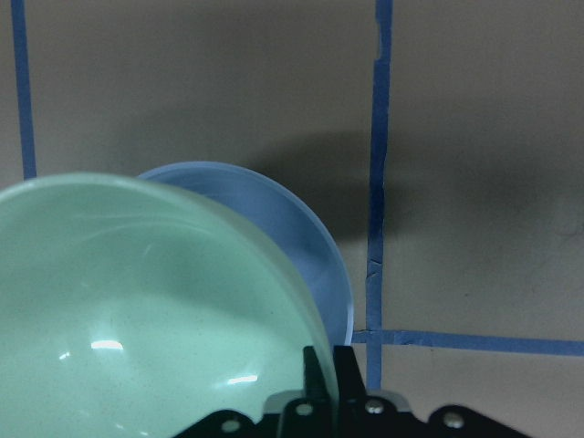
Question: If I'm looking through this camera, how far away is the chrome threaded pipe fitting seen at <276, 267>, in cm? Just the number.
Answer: Not found

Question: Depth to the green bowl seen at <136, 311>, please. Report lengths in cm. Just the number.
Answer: 18.9

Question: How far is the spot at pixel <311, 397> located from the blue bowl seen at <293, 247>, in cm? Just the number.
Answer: 14.0

